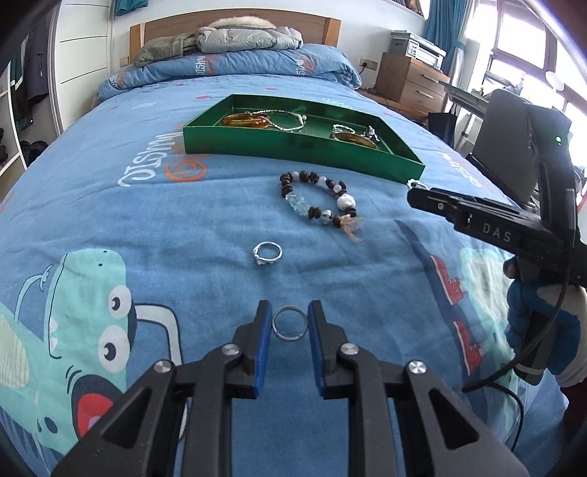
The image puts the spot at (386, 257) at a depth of 169 millimeters.
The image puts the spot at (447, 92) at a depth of 1023 millimeters.
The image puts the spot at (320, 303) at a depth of 115 millimeters.
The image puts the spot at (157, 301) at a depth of 127 millimeters.
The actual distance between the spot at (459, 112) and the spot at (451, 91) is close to 449 millimeters.
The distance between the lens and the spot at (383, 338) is 128 millimeters.
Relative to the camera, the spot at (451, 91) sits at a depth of 979 millimeters.
